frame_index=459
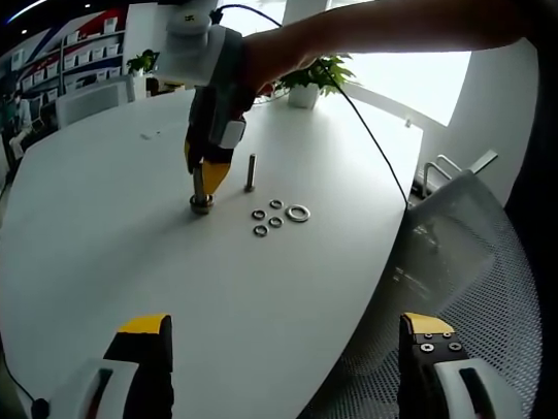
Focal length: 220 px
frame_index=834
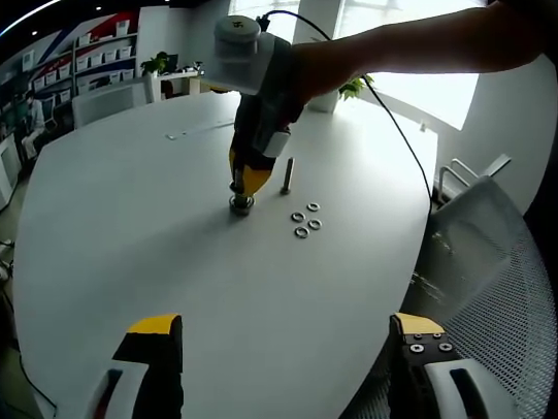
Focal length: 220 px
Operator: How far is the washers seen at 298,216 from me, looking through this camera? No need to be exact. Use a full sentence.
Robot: The washers seen at 298,216 lies at roughly 31cm from the camera.
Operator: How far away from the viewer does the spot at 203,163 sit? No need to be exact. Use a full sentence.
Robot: From the viewpoint of this photo, the spot at 203,163 is 40cm away.
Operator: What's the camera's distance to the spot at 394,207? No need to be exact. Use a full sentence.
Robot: The camera sees the spot at 394,207 at a depth of 37cm.
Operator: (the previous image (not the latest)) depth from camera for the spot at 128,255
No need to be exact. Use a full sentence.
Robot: The camera sees the spot at 128,255 at a depth of 21cm.
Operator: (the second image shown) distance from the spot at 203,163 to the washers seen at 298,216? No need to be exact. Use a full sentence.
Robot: The washers seen at 298,216 lies at a distance from the spot at 203,163 of about 22cm.
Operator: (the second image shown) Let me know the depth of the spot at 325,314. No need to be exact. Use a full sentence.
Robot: The distance from the camera to the spot at 325,314 is 20cm.
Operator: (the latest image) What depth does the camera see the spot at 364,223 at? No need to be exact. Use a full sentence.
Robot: Relative to the camera, the spot at 364,223 sits at a depth of 32cm.
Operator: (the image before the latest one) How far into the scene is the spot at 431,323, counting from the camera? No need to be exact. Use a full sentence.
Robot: Measured from the camera, the spot at 431,323 is 8cm away.
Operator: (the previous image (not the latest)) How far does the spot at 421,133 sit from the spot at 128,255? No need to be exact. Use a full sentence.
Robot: Measured point to point, the spot at 128,255 and the spot at 421,133 are 182cm apart.
